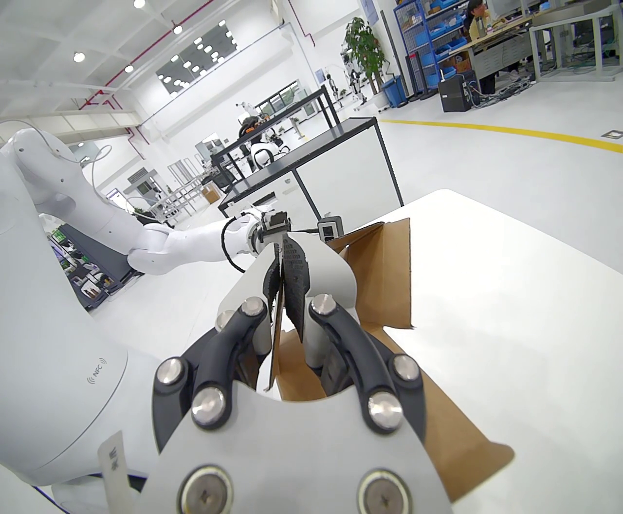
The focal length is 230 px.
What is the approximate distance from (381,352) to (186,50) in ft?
24.652

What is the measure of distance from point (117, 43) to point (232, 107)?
8.180 ft

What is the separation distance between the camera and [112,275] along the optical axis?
13.050ft

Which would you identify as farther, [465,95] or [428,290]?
[465,95]

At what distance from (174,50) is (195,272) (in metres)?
5.427

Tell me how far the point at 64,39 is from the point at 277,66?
4.020 meters

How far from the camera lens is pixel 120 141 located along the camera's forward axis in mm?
5638

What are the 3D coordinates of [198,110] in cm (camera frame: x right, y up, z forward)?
(-260.9, 357.7, 575.3)

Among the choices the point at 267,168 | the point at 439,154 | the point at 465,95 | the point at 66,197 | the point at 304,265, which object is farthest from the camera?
the point at 465,95

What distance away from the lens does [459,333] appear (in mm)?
362

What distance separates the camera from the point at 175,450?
0.164ft

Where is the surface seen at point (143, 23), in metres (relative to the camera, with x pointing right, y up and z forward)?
(-2.921, 4.282, 3.943)

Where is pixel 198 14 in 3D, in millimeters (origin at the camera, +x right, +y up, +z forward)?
(-2145, 5007, 4523)

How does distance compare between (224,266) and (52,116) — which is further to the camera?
(52,116)

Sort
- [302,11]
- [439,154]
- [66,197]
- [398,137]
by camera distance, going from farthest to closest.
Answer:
[302,11]
[398,137]
[439,154]
[66,197]

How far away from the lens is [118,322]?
2987mm

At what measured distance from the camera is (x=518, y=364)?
0.950 feet

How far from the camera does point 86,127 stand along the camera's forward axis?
16.041 ft

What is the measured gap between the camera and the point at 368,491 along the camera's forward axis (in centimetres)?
4.4

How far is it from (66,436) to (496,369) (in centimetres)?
56.8

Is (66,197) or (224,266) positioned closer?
(66,197)

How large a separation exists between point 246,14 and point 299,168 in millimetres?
6560

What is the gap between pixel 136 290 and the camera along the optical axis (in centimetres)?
367.3
